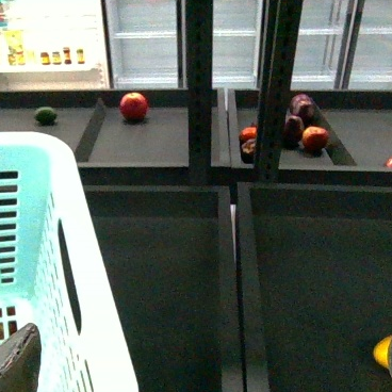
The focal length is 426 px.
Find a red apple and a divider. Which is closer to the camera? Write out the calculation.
Red apple: at (133, 105), depth ≈ 137.5 cm
Divider: at (234, 339), depth ≈ 55.2 cm
Compare the depths: 55.2 < 137.5
Closer to the camera: divider
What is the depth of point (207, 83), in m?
0.825
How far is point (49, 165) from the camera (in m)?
0.365
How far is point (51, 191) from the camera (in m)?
0.364
